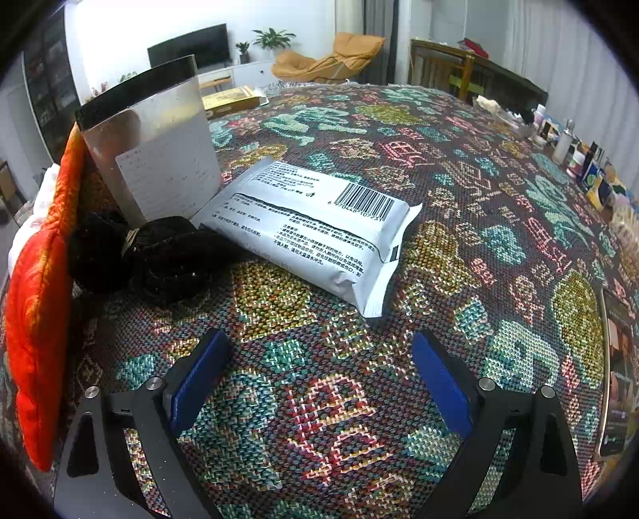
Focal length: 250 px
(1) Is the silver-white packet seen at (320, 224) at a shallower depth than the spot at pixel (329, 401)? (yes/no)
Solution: No.
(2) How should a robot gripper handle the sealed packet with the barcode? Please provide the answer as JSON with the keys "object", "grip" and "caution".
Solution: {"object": "sealed packet with a barcode", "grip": "close the jaws gently across the middle of the packet", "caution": "avoid squeezing hard, as the flexible wrapper could be crushed or torn"}
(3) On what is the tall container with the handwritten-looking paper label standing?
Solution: The container is standing on the patterned cloth that covers the table.
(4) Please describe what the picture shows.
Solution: A wide-angle view from above a gripper shows a table with a colourful patterned cloth, bearing a silvery-white packet, a container with a paper label and various other items, in a room with a television and a tan armchair in the background.
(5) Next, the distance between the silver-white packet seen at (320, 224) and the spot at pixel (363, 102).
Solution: Estimated: 13.6 in.
